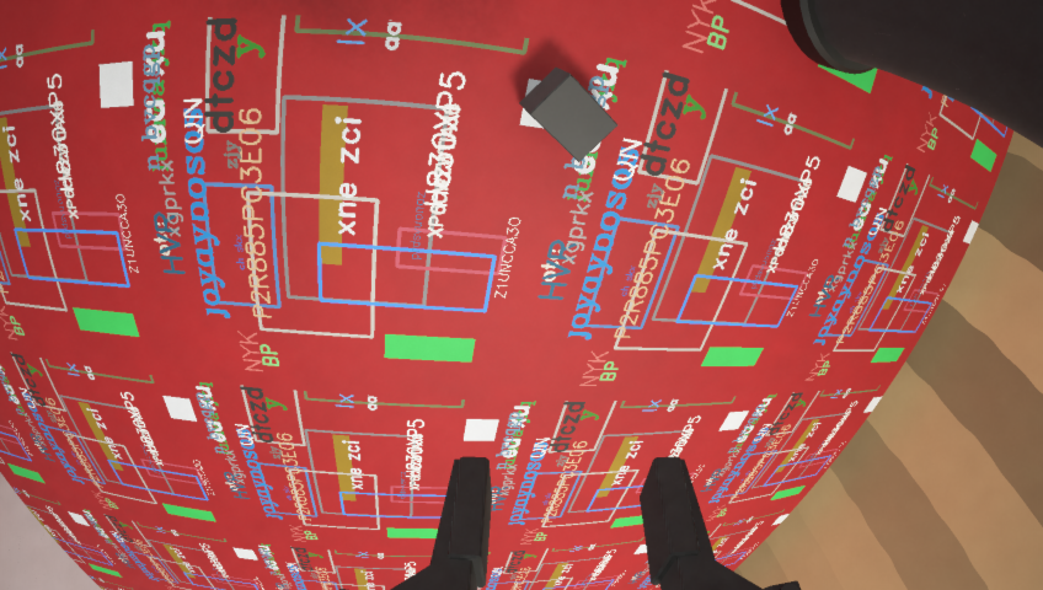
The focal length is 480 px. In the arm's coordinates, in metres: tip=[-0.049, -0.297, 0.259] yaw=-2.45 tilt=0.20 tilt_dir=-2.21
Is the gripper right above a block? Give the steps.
Block: pixel (568, 113)
Spot straight below the gripper: (487, 200)
Error right in the picture ≈ 0.034 m
Error up in the picture ≈ 0.050 m
Picture right, in the arm's axes = (cos(yaw), sin(yaw)) = (cos(-2.45), sin(-2.45)) = (-0.770, -0.638)
Picture up, in the arm's axes = (-sin(yaw), cos(yaw)) = (0.638, -0.770)
Move = error right * picture right + error up * picture up = 0.034 * (-0.770, -0.638) + 0.050 * (0.638, -0.770) = (0.006, -0.060) m
Target = tip + move = (-0.049, -0.297) + (0.006, -0.060) = (-0.043, -0.357) m
Length of the move = sqrt(0.006^2 + (-0.060)^2) = 0.060 m
Lined up (within 0.02 m)? 0.060 >= 0.02, so no
